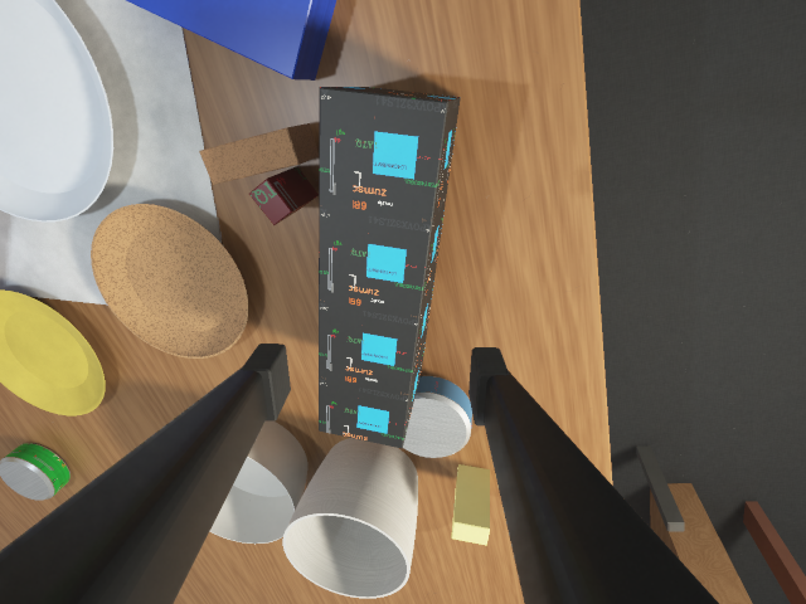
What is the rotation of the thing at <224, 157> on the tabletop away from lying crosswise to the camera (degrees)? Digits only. 13
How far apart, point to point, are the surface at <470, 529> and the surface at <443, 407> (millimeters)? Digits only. 127
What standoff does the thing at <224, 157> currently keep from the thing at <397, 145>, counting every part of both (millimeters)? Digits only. 39
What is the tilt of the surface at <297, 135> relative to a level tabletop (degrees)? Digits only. 90
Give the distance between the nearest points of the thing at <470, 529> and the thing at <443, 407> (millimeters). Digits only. 43
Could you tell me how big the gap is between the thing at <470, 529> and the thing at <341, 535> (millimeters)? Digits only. 38
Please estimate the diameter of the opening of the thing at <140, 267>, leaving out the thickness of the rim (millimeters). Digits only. 162
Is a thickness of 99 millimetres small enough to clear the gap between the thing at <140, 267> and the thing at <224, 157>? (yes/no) no
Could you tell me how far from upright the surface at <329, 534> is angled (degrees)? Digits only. 4
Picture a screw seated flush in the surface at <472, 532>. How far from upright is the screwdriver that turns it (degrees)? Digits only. 1
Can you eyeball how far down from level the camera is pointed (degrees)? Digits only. 61
